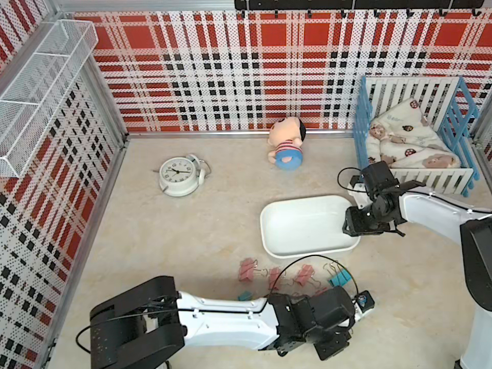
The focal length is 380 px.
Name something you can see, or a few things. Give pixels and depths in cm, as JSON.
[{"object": "pink baby doll toy", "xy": [287, 134], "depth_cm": 113.1}, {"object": "black hook rail", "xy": [241, 5], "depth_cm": 89.9}, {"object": "blue white toy crib", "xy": [424, 129], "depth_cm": 118.3}, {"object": "printed crib blanket", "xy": [403, 136], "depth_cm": 119.1}, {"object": "white alarm clock", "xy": [180, 177], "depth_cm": 107.5}]
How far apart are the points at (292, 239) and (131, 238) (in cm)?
42.9
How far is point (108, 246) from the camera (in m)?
0.987
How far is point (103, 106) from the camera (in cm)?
113.9
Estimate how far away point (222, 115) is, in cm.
125.8
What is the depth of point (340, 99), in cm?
120.9
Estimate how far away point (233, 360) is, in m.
0.812
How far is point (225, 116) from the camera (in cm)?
125.9
